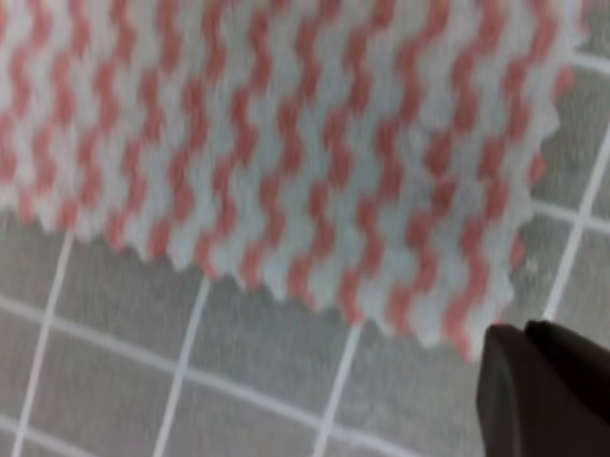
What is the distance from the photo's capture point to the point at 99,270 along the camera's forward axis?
0.189m

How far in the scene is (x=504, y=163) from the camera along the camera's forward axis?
0.163 meters

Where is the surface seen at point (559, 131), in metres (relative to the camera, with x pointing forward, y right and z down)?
(0.160, 0.073, -0.031)

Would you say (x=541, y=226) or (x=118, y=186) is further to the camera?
(x=118, y=186)

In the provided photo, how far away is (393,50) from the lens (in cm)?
16.7

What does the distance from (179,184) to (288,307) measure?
0.051m

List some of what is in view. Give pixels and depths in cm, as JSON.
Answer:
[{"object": "towel", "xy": [287, 143], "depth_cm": 17.4}]

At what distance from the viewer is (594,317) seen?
0.528 ft

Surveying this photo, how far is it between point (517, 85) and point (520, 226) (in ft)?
0.128

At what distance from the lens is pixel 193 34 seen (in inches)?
6.97

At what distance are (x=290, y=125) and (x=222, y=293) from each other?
56 millimetres

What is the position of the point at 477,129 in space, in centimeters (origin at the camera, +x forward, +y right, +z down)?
(16.4, 5.1, -3.3)

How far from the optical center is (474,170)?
0.540ft

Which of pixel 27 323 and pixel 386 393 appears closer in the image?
pixel 386 393

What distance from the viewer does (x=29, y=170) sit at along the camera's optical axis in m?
0.191

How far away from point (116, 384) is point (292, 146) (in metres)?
0.096

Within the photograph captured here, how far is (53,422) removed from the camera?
19.6 centimetres
